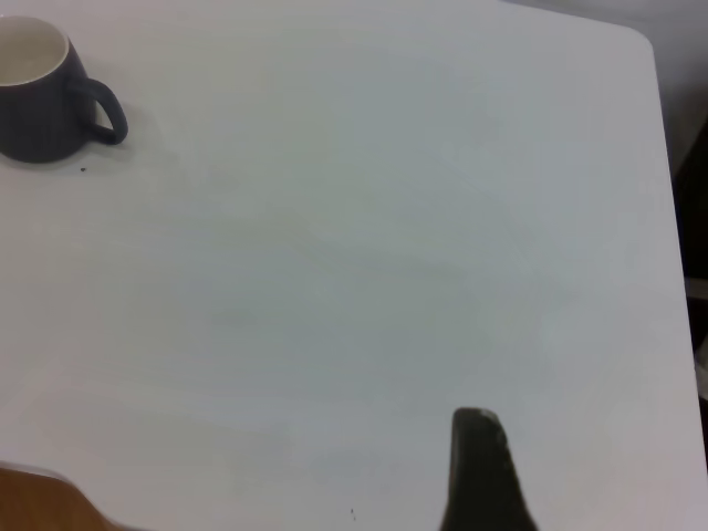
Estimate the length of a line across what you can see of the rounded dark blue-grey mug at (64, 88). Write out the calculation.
Physical size ~ 9.9 cm
Endpoints: (64, 33), (64, 157)
Size in the image = 157 - 33 = 124 px
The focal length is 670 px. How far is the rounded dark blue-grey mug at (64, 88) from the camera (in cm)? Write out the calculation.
Distance = focal length * physical size / size in the image = 670 * 9.9 / 124 = 53.5 cm
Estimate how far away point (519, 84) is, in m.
0.675
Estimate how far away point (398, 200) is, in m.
0.587
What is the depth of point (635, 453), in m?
0.492
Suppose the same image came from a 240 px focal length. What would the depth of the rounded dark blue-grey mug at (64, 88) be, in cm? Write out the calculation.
Distance = focal length * physical size / size in the image = 240 * 9.9 / 124 = 19.2 cm
